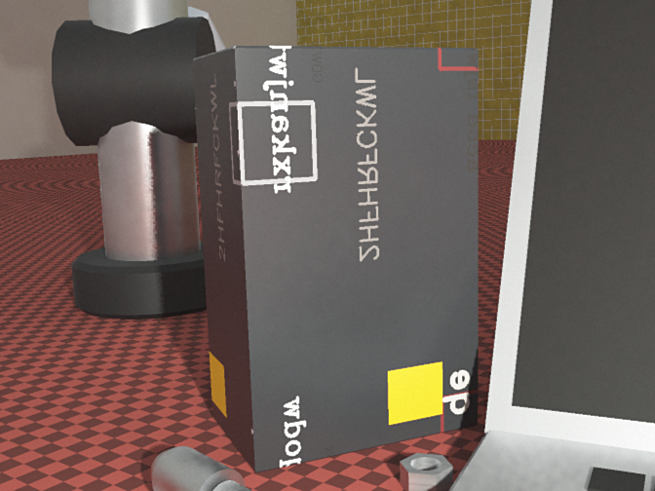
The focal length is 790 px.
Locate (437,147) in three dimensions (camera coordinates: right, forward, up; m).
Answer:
(0.042, 0.299, 0.037)

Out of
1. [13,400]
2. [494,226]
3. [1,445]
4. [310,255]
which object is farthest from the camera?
[494,226]

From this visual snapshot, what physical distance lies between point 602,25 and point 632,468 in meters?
0.18

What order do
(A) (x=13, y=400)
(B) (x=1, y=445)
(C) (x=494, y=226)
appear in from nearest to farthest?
(B) (x=1, y=445) < (A) (x=13, y=400) < (C) (x=494, y=226)

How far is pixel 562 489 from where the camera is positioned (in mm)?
244

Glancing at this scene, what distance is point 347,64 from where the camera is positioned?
280 mm

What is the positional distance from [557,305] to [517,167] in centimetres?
6.0

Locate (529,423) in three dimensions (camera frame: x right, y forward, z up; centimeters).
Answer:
(7.4, 28.7, -6.5)

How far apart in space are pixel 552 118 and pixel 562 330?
0.09 meters

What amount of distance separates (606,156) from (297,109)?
123 mm

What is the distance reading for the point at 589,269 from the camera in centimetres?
29.4

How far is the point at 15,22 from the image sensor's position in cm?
268.9

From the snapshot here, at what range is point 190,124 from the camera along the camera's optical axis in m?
0.52

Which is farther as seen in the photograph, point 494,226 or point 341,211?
point 494,226

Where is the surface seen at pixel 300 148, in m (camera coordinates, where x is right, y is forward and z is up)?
(-0.009, 0.278, 0.034)

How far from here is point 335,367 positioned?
29.6 centimetres

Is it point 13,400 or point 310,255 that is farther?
point 13,400

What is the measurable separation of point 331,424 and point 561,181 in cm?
13.0

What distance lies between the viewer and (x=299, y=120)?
0.907 feet

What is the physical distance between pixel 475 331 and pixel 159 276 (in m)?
0.26

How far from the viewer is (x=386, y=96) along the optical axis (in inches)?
11.34

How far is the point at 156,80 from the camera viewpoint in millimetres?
500

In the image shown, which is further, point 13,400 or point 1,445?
point 13,400
